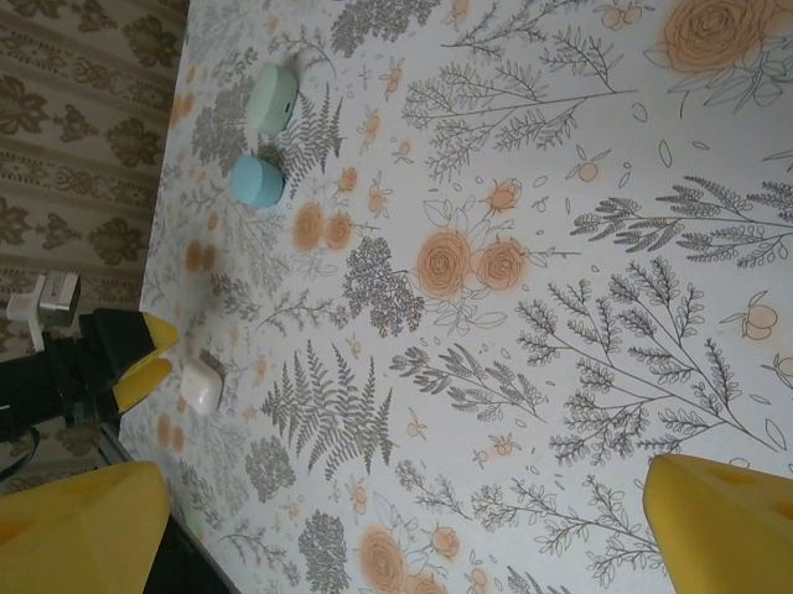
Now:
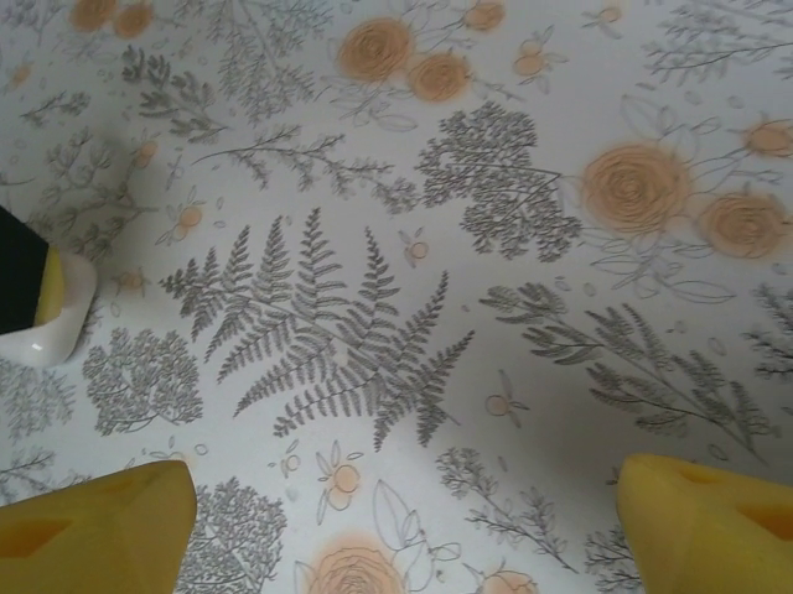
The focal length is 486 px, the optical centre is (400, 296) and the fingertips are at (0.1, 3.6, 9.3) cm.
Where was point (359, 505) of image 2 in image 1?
[370, 509]
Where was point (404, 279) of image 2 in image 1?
[354, 367]
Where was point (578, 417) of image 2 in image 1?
[450, 424]
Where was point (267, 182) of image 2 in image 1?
[285, 332]
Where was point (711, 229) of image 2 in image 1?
[486, 275]
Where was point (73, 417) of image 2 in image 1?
[249, 497]
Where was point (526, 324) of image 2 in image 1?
[413, 374]
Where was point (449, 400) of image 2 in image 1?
[391, 434]
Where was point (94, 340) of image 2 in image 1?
[245, 452]
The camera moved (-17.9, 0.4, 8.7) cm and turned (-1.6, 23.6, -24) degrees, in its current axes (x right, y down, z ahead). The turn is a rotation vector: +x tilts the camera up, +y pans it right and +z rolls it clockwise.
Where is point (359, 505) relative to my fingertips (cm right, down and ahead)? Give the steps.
Same point in image 1: (370, 509)
Lens distortion: small
Corrected for the turn = (370, 509) rotated by (1.6, -23.6, 24) degrees = (58, 445)
Disparity in x = 58 − 359 = -301 px
Pixels from centre = 58 − 400 = -342 px
Depth = (focal length × move right − pixels from centre × move ahead) ÷ disparity = (486 × (-17.9) − (-342) × 8.7) ÷ (-301) = (-8699.4 − (-2975.4)) ÷ (-301) = -5724 ÷ (-301) = 19.0 cm
Right of the camera = (x − centre x) × depth ÷ focal length = (359 − 400) × 19.0 ÷ 486 = -1.6 cm
Down from the camera = (y − centre y) × depth ÷ focal length = (505 − 296) × 19.0 ÷ 486 = 8.2 cm
Offset = (right, down, depth) − fingertips = (-1.6, 8.2, 19.0) − (0.1, 3.6, 9.3) = (-1.7, 4.6, 9.7) cm
If I closed now, would that point be between the fingertips? no
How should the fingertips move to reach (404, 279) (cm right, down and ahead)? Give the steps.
Same point in image 1: (354, 367)
Lens distortion: small
Corrected for the turn = (354, 367) rotated by (1.6, -23.6, 24) degrees = (110, 289)
Disparity in x = 110 − 404 = -294 px
Pixels from centre = 110 − 400 = -290 px
Depth = (focal length × move right − pixels from centre × move ahead) ÷ disparity = (486 × (-17.9) − (-290) × 8.7) ÷ (-294) = (-8699.4 − (-2523)) ÷ (-294) = -6176.4 ÷ (-294) = 21.0 cm
Right of the camera = (x − centre x) × depth ÷ focal length = (404 − 400) × 21.0 ÷ 486 = 0.2 cm
Down from the camera = (y − centre y) × depth ÷ focal length = (279 − 296) × 21.0 ÷ 486 = -0.7 cm
Offset = (right, down, depth) − fingertips = (0.2, -0.7, 21.0) − (0.1, 3.6, 9.3) = (0.1, -4.3, 11.7) cm
If I closed now, would that point be between the fingertips? no
